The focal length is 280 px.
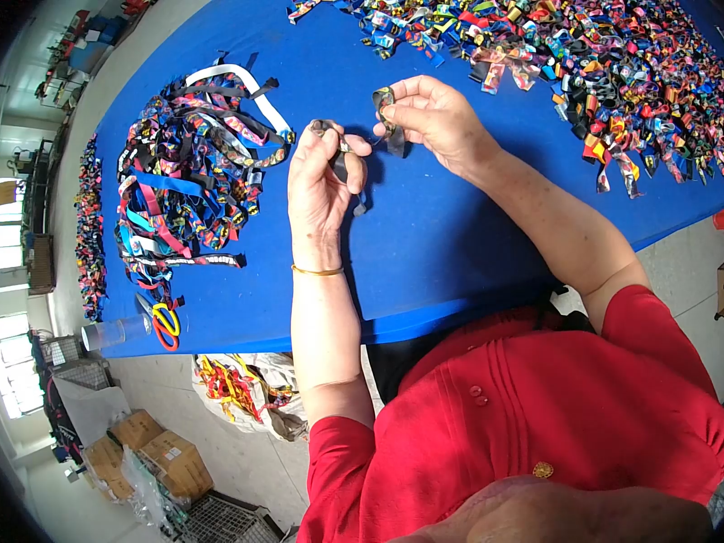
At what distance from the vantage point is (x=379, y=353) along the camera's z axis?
0.48 m

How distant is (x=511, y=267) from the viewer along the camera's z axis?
343 millimetres

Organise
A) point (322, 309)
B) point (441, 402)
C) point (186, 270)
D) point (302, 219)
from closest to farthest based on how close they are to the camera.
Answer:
1. point (441, 402)
2. point (302, 219)
3. point (322, 309)
4. point (186, 270)

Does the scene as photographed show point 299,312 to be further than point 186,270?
No

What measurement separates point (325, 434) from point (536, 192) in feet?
1.16

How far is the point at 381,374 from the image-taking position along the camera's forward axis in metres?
0.48

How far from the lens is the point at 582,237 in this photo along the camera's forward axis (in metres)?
0.23

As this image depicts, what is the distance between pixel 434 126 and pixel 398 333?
319mm

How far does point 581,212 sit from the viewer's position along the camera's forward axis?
22.2 cm

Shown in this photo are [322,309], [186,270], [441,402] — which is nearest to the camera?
[441,402]

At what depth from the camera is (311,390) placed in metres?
0.35

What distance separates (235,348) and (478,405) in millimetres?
426

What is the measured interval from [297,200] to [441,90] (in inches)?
7.66

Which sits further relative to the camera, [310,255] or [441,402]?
[310,255]

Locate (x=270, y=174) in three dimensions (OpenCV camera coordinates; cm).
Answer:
(-14.5, -15.0, 40.0)

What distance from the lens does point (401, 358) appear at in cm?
46.1

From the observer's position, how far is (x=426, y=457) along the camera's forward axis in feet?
0.69

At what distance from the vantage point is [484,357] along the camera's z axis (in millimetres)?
259

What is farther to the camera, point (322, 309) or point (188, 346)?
point (188, 346)

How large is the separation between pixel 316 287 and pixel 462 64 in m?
0.38

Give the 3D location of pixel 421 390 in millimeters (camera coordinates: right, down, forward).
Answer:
(61, 127, 272)

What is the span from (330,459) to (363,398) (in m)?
0.12

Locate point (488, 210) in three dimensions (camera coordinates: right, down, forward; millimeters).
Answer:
(161, -77, 324)
